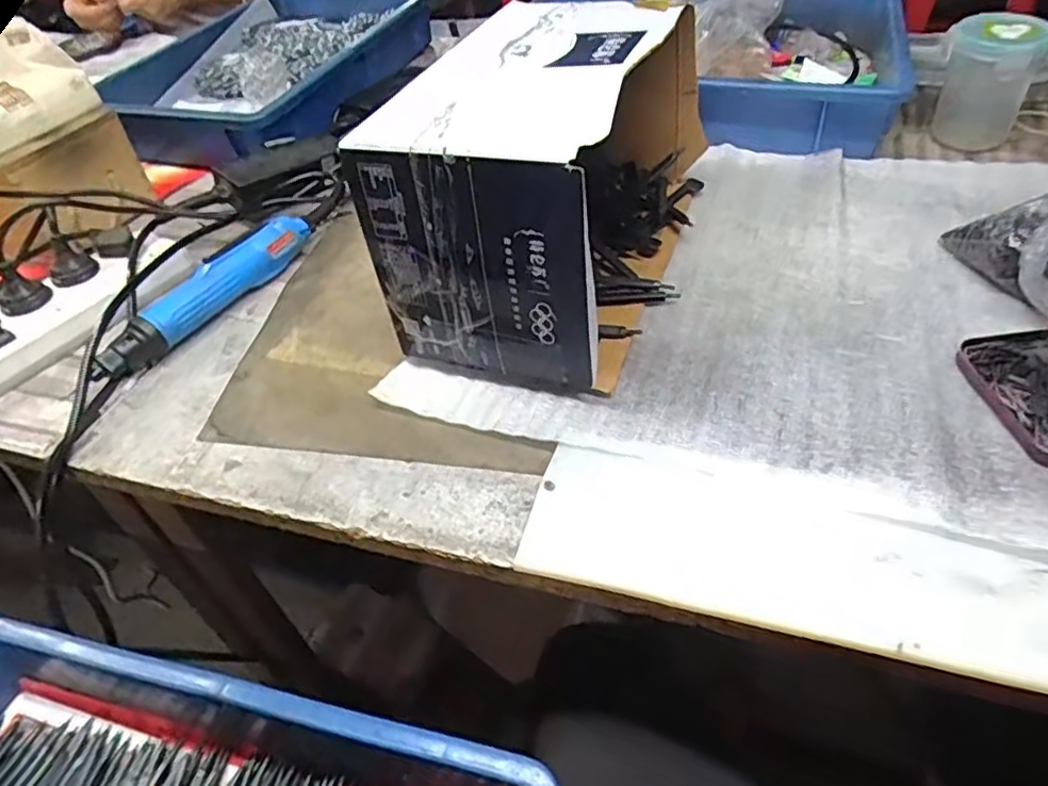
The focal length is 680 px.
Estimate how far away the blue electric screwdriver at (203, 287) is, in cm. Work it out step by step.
Opposite edges: (94, 374), (308, 220)
True size across the line of sight ~ 21.6 cm
Size in the image = sqrt((308 - 94)**2 + (374 - 220)**2) = 264 px
Depth = focal length * true size / size in the image = 680 * 21.6 / 264 = 55.6 cm
